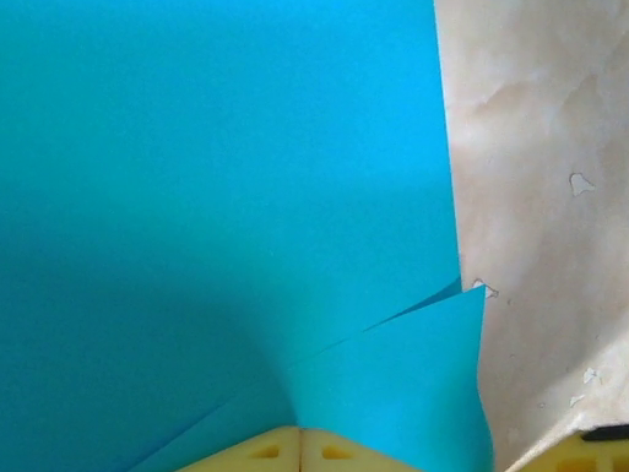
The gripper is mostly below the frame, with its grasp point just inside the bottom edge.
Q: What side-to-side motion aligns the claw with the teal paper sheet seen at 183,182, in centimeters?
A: 1.8 centimeters left
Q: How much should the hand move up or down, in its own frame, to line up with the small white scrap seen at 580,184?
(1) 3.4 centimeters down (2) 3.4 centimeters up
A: 2
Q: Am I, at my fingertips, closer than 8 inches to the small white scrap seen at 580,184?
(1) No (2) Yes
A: 2
